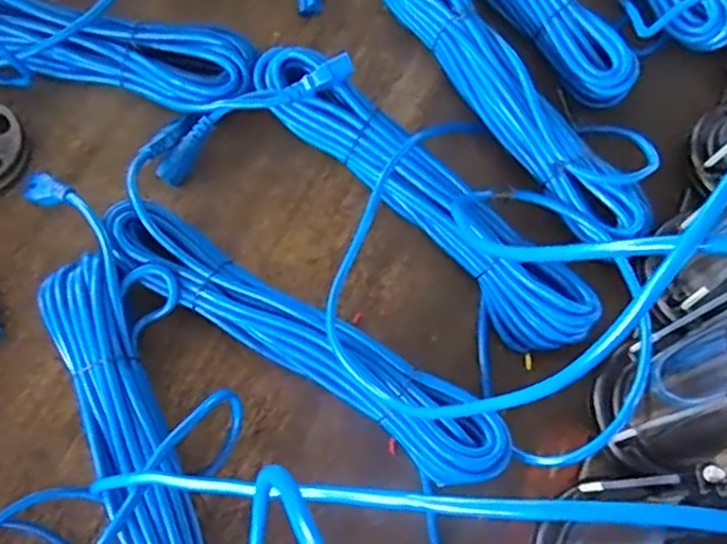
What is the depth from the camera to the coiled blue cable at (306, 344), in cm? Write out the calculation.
Opposite edges: (118, 202), (500, 473)
Actual span parallel to the image plane ≈ 36.2 cm
Span in pixels = √((500 − 118)² + (473 − 202)²) = 468 px
Focal length ≈ 670 px
Depth = focal length × actual span ÷ span in pixels = 670 × 36.2 ÷ 468 = 51.8 cm
